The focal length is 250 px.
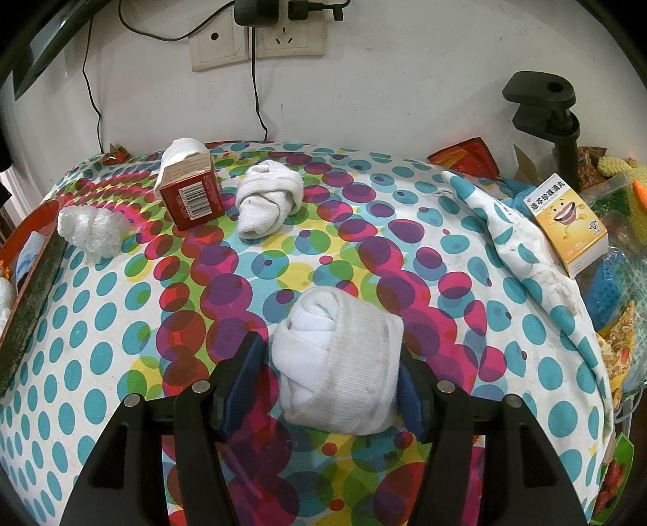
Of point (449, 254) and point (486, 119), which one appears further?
point (486, 119)

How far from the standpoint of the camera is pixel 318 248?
16.6cm

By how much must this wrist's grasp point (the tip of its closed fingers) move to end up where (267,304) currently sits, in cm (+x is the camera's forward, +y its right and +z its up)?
(0.9, -3.2, 2.0)

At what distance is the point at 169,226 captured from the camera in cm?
18.3

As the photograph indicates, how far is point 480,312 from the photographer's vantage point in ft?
0.410

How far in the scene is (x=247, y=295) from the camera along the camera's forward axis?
0.142 metres

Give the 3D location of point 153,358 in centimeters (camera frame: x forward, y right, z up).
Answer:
(11.4, -9.8, -4.8)

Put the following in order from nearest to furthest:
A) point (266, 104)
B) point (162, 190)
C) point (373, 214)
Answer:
point (162, 190) → point (373, 214) → point (266, 104)

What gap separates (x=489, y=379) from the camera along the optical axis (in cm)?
10.6

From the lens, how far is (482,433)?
0.058 meters

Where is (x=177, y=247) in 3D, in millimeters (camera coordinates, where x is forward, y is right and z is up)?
(168, -112, 21)

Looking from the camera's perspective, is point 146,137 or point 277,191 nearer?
point 277,191

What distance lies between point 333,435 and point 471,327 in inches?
3.66

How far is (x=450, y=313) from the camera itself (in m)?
0.131

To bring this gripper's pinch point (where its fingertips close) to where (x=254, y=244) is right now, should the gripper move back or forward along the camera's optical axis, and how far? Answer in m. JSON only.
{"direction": "forward", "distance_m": 0.039}

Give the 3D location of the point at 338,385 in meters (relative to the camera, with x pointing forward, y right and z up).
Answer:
(0.078, 0.005, -0.037)

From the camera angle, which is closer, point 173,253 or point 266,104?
point 173,253

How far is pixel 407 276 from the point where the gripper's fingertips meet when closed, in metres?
0.067

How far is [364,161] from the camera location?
0.807ft

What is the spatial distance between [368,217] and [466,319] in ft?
0.346

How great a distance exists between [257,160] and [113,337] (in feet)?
0.735

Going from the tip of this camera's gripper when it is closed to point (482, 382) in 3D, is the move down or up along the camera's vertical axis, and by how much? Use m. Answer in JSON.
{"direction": "down", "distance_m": 0.023}

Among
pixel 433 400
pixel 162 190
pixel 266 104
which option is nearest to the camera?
pixel 433 400

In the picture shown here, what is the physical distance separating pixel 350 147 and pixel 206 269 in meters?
0.220

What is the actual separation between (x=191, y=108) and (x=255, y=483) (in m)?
0.390

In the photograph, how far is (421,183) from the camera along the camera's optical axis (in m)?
0.225

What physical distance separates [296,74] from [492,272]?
0.273 m
